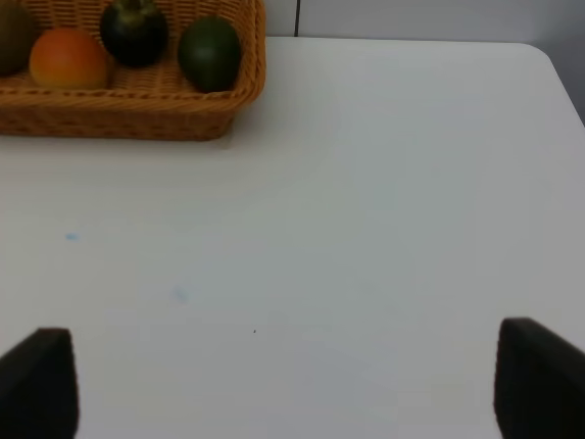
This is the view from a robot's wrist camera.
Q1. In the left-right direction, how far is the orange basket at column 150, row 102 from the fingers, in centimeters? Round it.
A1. About 9 cm left, I think.

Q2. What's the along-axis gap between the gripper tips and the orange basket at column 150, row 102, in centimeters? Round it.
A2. Around 38 cm to go.

